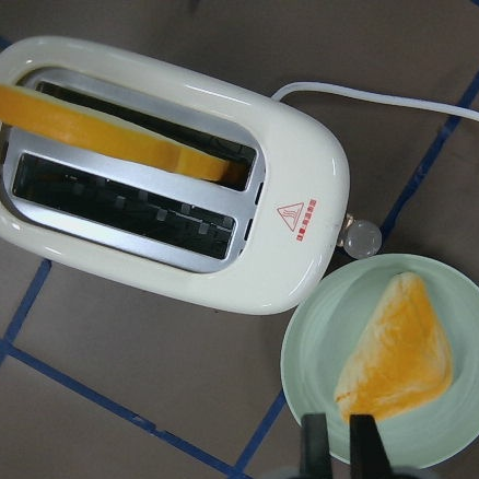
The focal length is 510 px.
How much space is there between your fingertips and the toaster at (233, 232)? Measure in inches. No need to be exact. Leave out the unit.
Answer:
6
